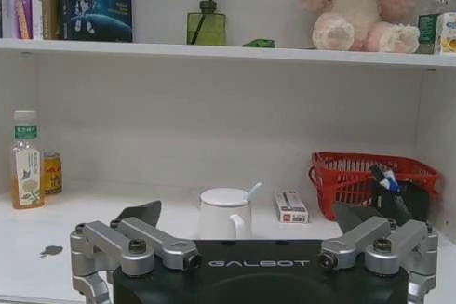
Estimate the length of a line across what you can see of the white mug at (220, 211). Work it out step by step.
Actual span ≈ 8.3 cm
Edge pixels: (200, 211), (251, 211)
Span in pixels = 251 - 200 = 51 px
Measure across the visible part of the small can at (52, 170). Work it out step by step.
Actual span ≈ 9.2 cm
Edge pixels: (52, 153), (52, 193)
Span in pixels = 193 - 153 = 40 px
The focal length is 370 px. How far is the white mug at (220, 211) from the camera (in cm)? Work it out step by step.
Depth = focal length × actual span / span in pixels = 370 × 8.3 / 51 = 60.2 cm
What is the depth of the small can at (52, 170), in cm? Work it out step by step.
Depth = focal length × actual span / span in pixels = 370 × 9.2 / 40 = 85.1 cm
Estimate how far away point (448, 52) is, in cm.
66.8
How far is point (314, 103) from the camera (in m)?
0.895
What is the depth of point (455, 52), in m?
0.665
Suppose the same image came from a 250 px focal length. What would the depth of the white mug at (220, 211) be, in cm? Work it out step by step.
Depth = focal length × actual span / span in pixels = 250 × 8.3 / 51 = 40.7 cm
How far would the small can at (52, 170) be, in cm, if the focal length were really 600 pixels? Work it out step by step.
Depth = focal length × actual span / span in pixels = 600 × 9.2 / 40 = 138.0 cm
